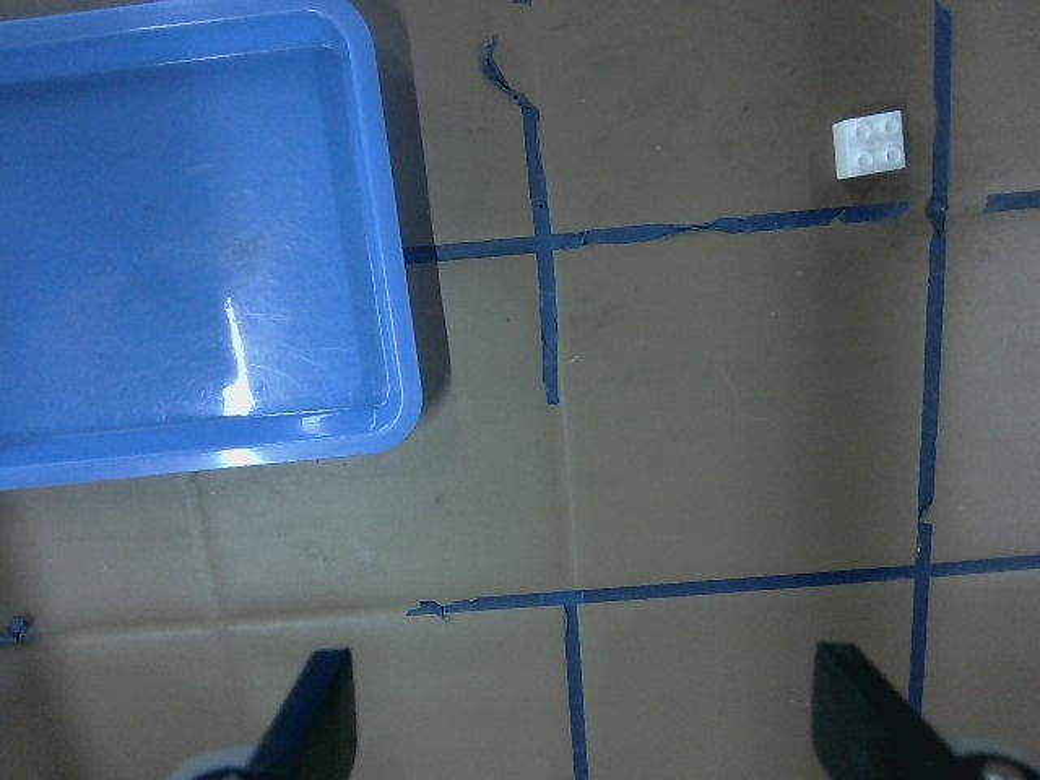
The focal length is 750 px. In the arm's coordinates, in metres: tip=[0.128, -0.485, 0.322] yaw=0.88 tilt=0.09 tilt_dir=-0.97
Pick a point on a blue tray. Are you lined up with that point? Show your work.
Blue tray: pixel (203, 293)
Where the gripper would land: (556, 389)
Error right in the picture ≈ -0.219 m
Error up in the picture ≈ 0.064 m
Picture right, in the arm's axes = (cos(yaw), sin(yaw)) = (cos(0.88), sin(0.88)) = (0.637, 0.771)
Picture up, in the arm's axes = (-sin(yaw), cos(yaw)) = (-0.771, 0.637)
Move = error right · picture right + error up · picture up = -0.219 · (0.637, 0.771) + 0.064 · (-0.771, 0.637) = (-0.189, -0.128) m
Goal = tip + move = (0.128, -0.485) + (-0.189, -0.128) = (-0.061, -0.613) m
Distance to move = √((-0.189)² + (-0.128)²) = 0.228 m
Lined up (within 0.02 m)? 0.228 ≥ 0.02, so no
